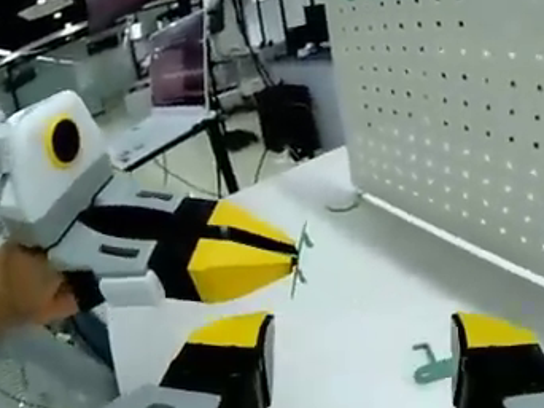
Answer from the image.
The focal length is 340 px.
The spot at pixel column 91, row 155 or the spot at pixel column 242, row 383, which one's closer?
Comparing the spot at pixel column 242, row 383 and the spot at pixel column 91, row 155, the smaller distance from the camera belongs to the spot at pixel column 242, row 383.
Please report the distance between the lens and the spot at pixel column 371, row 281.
The camera is separated from the spot at pixel column 371, row 281 by 360mm.
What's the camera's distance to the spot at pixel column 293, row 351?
The scene depth at the spot at pixel column 293, row 351 is 309mm.
